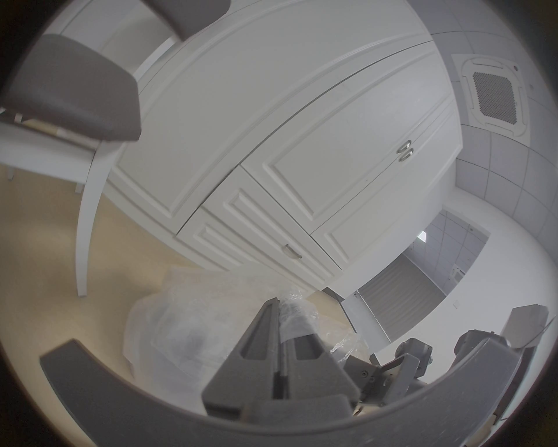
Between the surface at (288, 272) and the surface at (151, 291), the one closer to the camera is the surface at (151, 291).
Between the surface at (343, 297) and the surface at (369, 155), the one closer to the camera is the surface at (369, 155).
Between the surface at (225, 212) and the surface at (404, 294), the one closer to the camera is the surface at (225, 212).
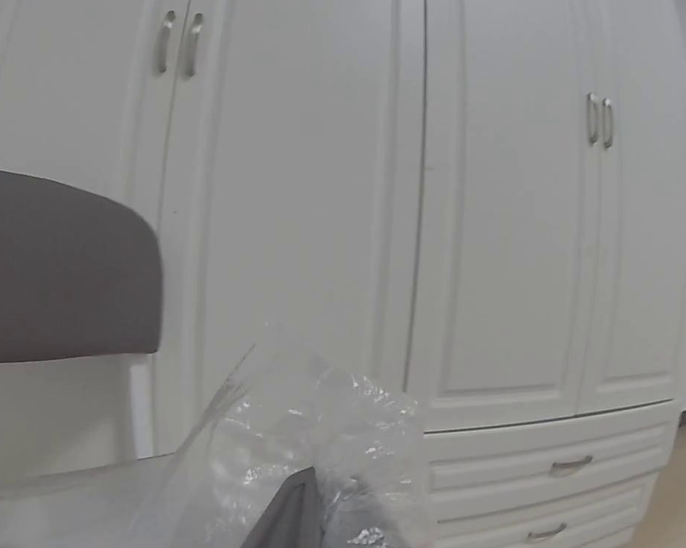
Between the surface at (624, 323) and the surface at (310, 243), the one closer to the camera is the surface at (310, 243).
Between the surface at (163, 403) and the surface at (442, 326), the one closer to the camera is the surface at (163, 403).
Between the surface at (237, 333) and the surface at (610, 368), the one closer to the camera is the surface at (237, 333).
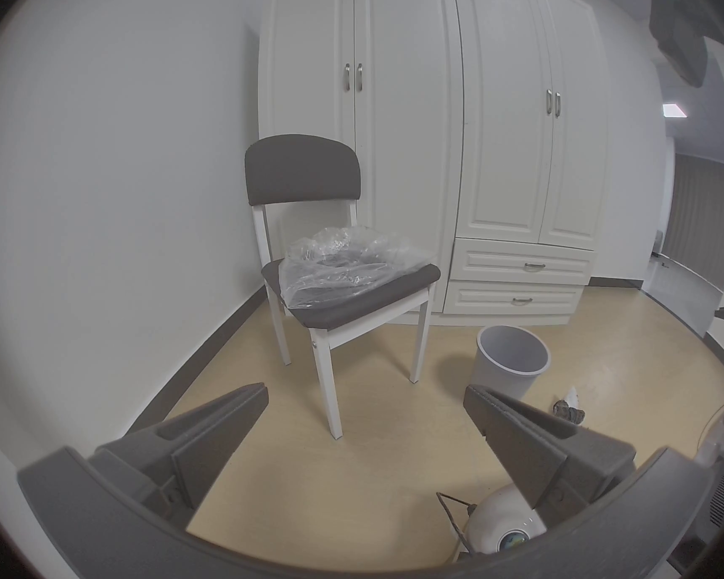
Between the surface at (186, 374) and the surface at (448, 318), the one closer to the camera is the surface at (186, 374).
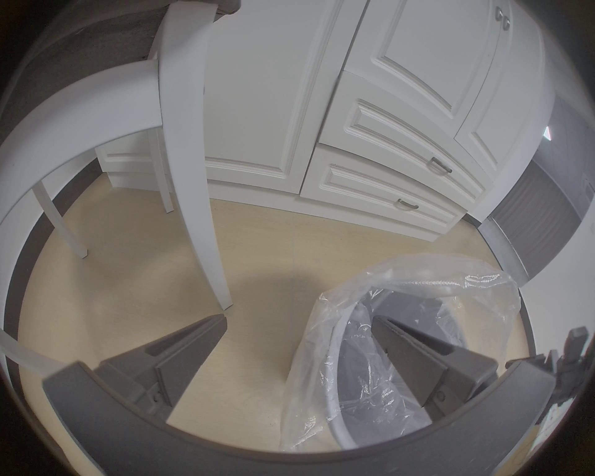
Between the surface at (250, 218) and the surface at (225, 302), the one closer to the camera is the surface at (225, 302).
